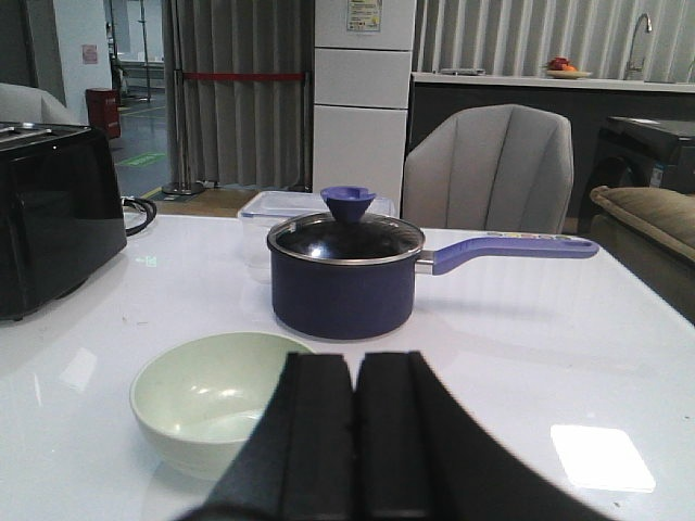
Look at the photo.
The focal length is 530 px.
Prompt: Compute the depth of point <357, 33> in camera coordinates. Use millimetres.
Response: 3234 millimetres

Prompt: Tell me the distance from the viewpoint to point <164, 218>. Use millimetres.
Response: 929 millimetres

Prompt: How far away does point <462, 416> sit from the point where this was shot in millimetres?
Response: 91 millimetres

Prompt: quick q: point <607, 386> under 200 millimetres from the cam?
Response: no

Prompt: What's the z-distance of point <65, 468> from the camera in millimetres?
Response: 371 millimetres

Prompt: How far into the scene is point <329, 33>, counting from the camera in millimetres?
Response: 3261 millimetres

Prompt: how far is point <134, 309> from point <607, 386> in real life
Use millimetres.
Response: 490 millimetres

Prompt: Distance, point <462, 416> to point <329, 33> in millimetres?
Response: 3441 millimetres

